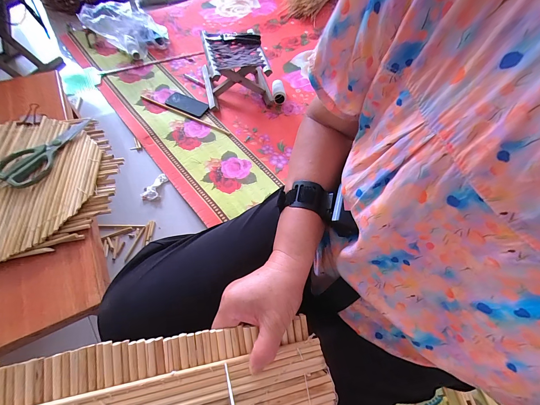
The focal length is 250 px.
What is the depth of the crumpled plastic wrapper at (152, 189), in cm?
80.1
